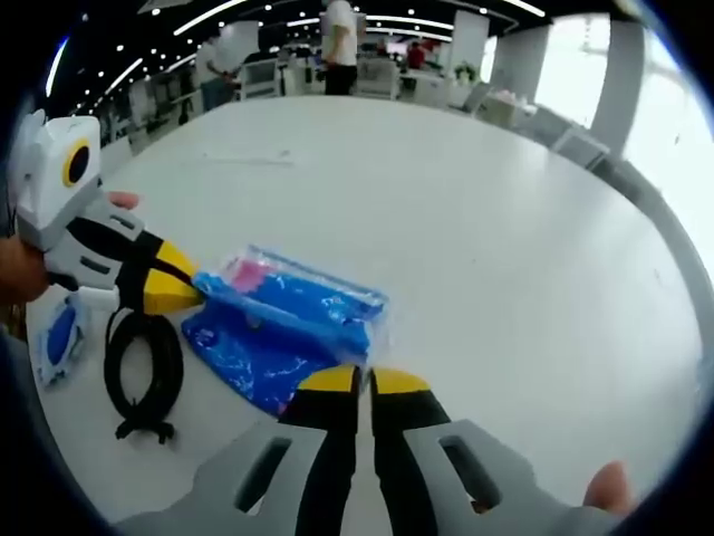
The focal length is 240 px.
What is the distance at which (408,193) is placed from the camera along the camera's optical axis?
0.278m

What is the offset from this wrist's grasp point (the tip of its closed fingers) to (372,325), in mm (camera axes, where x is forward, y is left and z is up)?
(14, 5, 18)

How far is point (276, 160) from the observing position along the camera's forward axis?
1.097ft

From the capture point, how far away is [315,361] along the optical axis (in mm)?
128

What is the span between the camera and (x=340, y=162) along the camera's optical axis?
328 mm

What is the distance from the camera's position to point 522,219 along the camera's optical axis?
266 millimetres

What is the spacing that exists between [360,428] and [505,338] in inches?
5.06

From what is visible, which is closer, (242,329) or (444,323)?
(242,329)

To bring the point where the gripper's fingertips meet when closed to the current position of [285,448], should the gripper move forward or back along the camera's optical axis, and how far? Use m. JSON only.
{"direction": "back", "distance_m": 0.075}

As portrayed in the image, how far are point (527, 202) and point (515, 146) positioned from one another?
14.68 inches

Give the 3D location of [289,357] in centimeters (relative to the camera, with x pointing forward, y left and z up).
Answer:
(13.0, 4.3, -5.6)

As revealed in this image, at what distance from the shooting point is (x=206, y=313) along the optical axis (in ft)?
0.474

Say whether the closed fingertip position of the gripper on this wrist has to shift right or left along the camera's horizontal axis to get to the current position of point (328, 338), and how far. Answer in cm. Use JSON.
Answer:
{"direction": "left", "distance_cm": 2.9}

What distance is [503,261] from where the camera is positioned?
212mm

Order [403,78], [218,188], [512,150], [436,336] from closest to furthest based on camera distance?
1. [436,336]
2. [218,188]
3. [512,150]
4. [403,78]

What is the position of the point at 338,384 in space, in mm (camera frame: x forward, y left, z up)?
(89, 9, -50)

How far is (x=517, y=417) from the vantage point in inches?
4.54

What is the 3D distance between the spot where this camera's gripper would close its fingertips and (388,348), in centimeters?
2.7

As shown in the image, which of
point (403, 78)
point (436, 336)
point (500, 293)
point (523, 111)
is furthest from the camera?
point (403, 78)

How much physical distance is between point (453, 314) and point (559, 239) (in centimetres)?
23.2

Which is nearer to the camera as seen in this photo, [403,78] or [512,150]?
[512,150]

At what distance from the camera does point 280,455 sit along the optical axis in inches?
1.94

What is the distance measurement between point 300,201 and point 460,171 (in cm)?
25.3

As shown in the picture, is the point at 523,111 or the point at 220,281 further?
the point at 523,111

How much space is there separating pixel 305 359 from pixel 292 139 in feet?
1.355

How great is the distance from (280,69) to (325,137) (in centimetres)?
348.7

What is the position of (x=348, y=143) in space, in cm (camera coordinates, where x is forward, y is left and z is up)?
(38.3, 2.2, 21.4)
